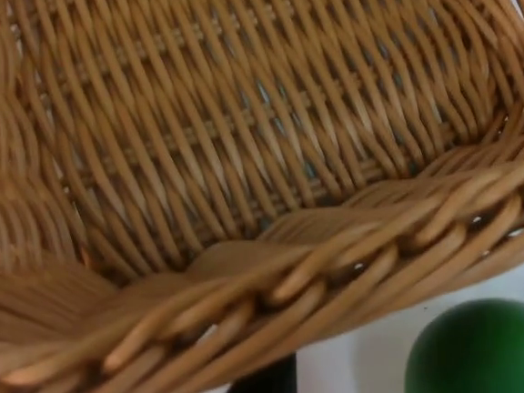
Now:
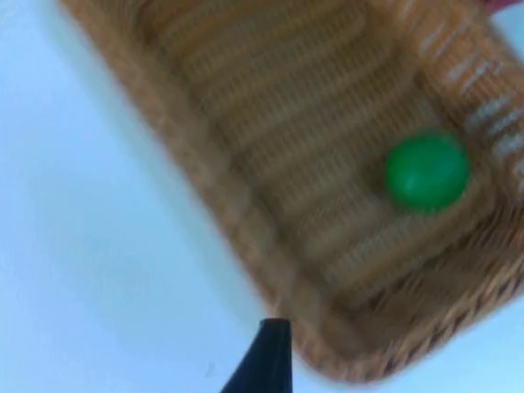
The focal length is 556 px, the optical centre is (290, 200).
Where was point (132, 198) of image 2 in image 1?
out of view
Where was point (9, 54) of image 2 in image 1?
out of view
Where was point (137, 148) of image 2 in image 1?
out of view
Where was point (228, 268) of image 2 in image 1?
out of view
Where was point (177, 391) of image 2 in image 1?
out of view
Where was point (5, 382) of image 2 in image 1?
out of view
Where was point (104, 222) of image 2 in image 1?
out of view
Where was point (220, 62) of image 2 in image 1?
out of view
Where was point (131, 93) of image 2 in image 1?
out of view
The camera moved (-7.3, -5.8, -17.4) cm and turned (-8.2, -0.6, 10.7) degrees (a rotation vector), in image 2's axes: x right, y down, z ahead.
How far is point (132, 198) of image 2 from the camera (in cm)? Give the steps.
Same point in image 1: out of view, so can't triangulate
Depth ≈ 34.2 cm
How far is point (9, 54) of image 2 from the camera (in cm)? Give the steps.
Same point in image 1: out of view, so can't triangulate
Depth ≈ 36.1 cm
